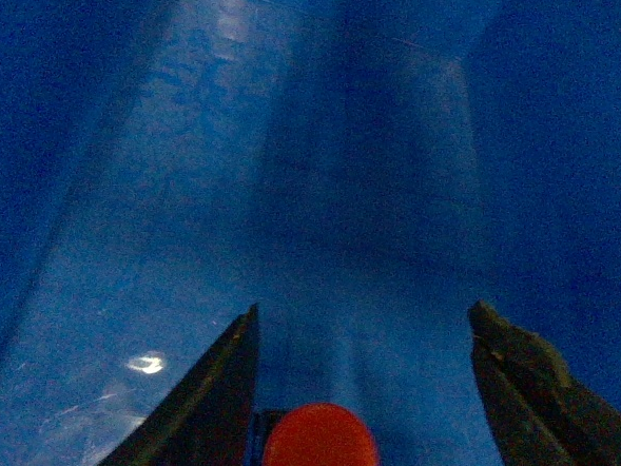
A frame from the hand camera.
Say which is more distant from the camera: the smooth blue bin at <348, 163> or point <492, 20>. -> Given the smooth blue bin at <348, 163> and point <492, 20>, the farther one from the lens is point <492, 20>.
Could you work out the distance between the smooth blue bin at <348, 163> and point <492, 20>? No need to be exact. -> The smooth blue bin at <348, 163> and point <492, 20> sit about 0.21 m from each other.
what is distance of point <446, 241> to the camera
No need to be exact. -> Measured from the camera, point <446, 241> is 0.33 m away.
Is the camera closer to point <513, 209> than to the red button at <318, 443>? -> No.
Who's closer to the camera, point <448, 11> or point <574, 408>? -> Of point <448, 11> and point <574, 408>, the shallower in depth is point <574, 408>.
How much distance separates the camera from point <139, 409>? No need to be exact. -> The distance between the lens and point <139, 409> is 0.23 m.
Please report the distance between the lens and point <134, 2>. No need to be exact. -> The picture puts point <134, 2> at a depth of 0.32 m.
